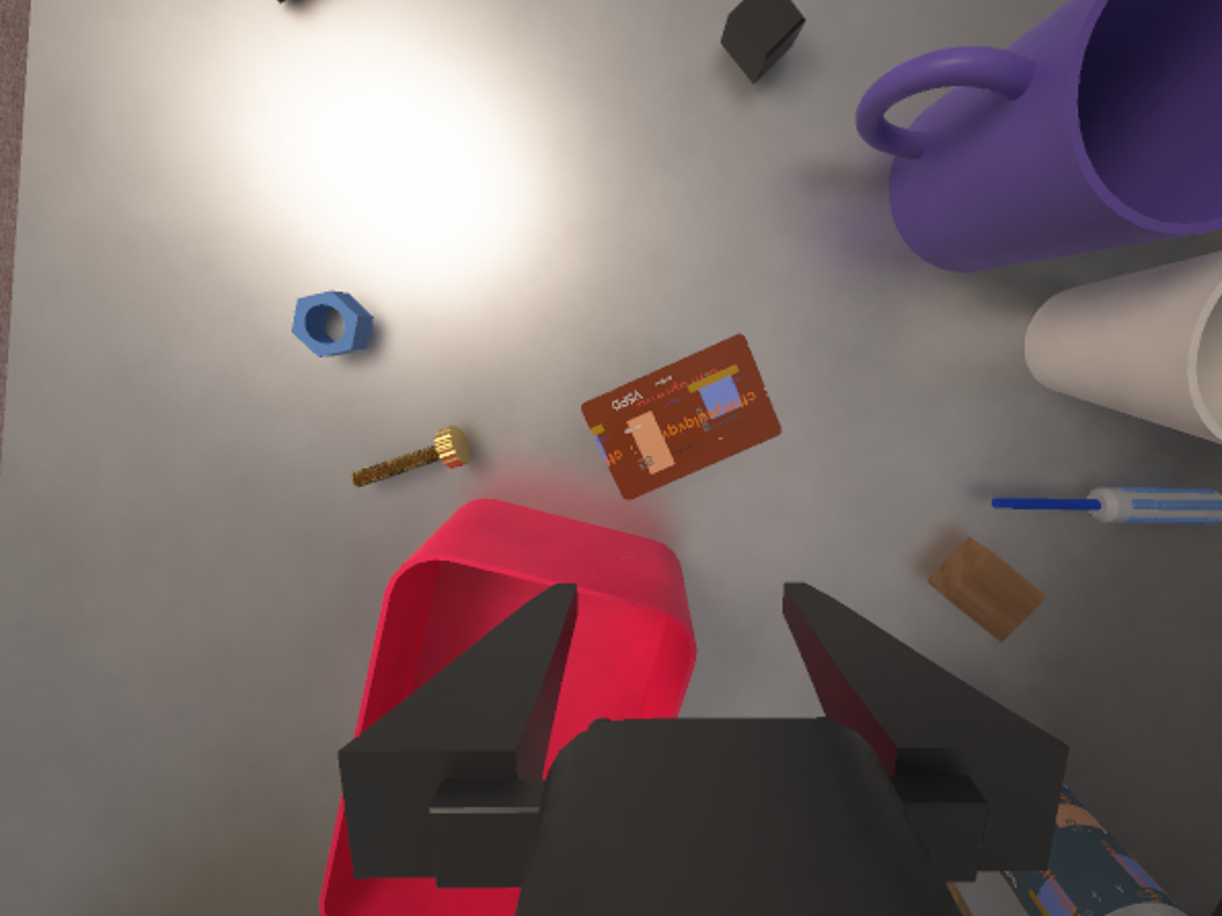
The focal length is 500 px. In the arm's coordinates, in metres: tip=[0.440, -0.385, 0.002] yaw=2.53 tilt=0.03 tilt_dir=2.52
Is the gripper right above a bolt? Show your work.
Bolt: at (446, 448)
Spot straight below the gripper: (664, 495)
Error right in the picture ≈ -0.098 m
Error up in the picture ≈ 0.029 m
Picture right, in the arm's axes = (cos(yaw), sin(yaw)) = (cos(2.53), sin(2.53)) = (-0.819, 0.574)
Picture up, in the arm's axes = (-sin(yaw), cos(yaw)) = (-0.574, -0.819)
Move = error right × picture right + error up × picture up = -0.098 × (-0.819, 0.574) + 0.029 × (-0.574, -0.819) = (0.064, -0.080) m
Goal = tip + move = (0.440, -0.385) + (0.064, -0.080) = (0.504, -0.465) m
Length of the move = √(0.064² + (-0.080)²) = 0.102 m
Lined up (within 0.02 m)? 0.102 ≥ 0.02, so no
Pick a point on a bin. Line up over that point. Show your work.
Bin: at (469, 602)
Spot straight below the gripper: (664, 495)
Error right in the picture ≈ -0.099 m
Error up in the picture ≈ -0.055 m
Picture right, in the arm's axes = (cos(yaw), sin(yaw)) = (cos(2.53), sin(2.53)) = (-0.819, 0.574)
Picture up, in the arm's axes = (-sin(yaw), cos(yaw)) = (-0.574, -0.819)
Move = error right × picture right + error up × picture up = -0.099 × (-0.819, 0.574) + (-0.055) × (-0.574, -0.819) = (0.113, -0.012) m
Goal = tip + move = (0.440, -0.385) + (0.113, -0.012) = (0.553, -0.397) m
Length of the move = √(0.113² + (-0.012)²) = 0.114 m
Lined up already (within 0.02 m)? 0.114 ≥ 0.02, so no
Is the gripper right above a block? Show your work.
Block: at (986, 588)
Spot straight below the gripper: (664, 495)
Error right in the picture ≈ 0.160 m
Error up in the picture ≈ -0.043 m
Picture right, in the arm's axes = (cos(yaw), sin(yaw)) = (cos(2.53), sin(2.53)) = (-0.819, 0.574)
Picture up, in the arm's axes = (-sin(yaw), cos(yaw)) = (-0.574, -0.819)
Move = error right × picture right + error up × picture up = 0.160 × (-0.819, 0.574) + (-0.043) × (-0.574, -0.819) = (-0.106, 0.127) m
Goal = tip + move = (0.440, -0.385) + (-0.106, 0.127) = (0.334, -0.258) m
Length of the move = √((-0.106)² + 0.127²) = 0.165 m
Lined up (within 0.02 m)? 0.165 ≥ 0.02, so no
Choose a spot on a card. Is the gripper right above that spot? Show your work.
Card: at (682, 417)
Spot straight below the gripper: (664, 495)
Error right in the picture ≈ 0.009 m
Error up in the picture ≈ 0.039 m
Picture right, in the arm's axes = (cos(yaw), sin(yaw)) = (cos(2.53), sin(2.53)) = (-0.819, 0.574)
Picture up, in the arm's axes = (-sin(yaw), cos(yaw)) = (-0.574, -0.819)
Move = error right × picture right + error up × picture up = 0.009 × (-0.819, 0.574) + 0.039 × (-0.574, -0.819) = (-0.030, -0.027) m
Goal = tip + move = (0.440, -0.385) + (-0.030, -0.027) = (0.410, -0.412) m
Length of the move = √((-0.030)² + (-0.027)²) = 0.040 m
Lined up (within 0.02 m)? 0.040 ≥ 0.02, so no
